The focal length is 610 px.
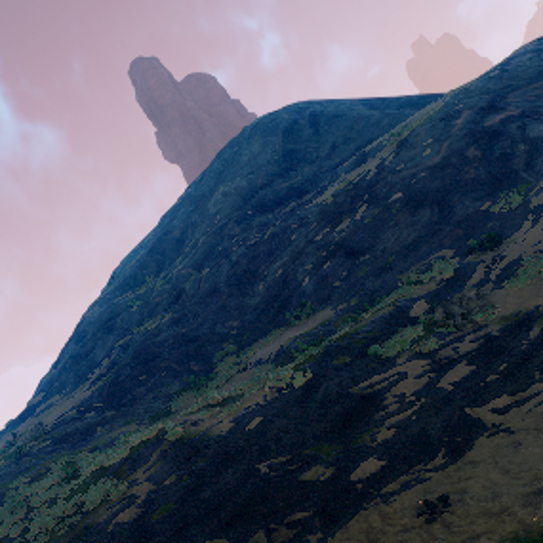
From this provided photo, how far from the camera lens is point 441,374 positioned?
13369mm

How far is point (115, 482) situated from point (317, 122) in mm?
33982

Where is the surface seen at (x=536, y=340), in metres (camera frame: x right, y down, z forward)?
(5.21, 1.50, 13.00)

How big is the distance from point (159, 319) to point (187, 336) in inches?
165

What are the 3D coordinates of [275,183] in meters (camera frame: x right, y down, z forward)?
(-0.05, -4.98, 38.64)

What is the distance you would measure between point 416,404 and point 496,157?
524 inches

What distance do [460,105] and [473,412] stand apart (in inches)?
756

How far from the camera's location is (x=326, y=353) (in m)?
16.3

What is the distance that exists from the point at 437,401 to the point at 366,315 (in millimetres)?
6591

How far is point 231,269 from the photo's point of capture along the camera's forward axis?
30.9 metres

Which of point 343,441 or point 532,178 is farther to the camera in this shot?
point 532,178

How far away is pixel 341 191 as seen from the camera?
29974mm

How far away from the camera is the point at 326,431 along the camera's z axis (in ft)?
43.0

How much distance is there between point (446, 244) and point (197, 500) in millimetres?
12260

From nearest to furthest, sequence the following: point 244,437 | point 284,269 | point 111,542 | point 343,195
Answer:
1. point 111,542
2. point 244,437
3. point 284,269
4. point 343,195

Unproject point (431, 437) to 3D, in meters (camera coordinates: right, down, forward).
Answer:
(2.95, 3.18, 11.60)

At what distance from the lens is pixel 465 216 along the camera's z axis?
21.5 m

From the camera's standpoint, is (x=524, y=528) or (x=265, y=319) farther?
(x=265, y=319)

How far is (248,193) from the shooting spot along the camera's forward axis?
39262 mm

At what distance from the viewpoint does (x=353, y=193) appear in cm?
2877

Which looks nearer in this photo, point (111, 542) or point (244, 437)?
point (111, 542)

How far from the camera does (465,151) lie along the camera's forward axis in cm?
2445

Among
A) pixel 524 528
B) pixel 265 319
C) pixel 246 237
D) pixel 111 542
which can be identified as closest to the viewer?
pixel 524 528
